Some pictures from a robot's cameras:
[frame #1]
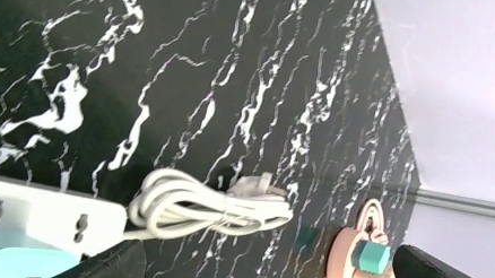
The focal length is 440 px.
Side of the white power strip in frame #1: left.
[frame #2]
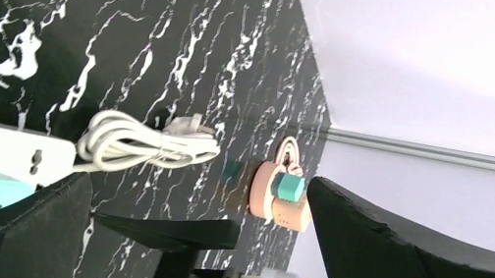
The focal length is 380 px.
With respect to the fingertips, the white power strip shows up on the left side of the frame.
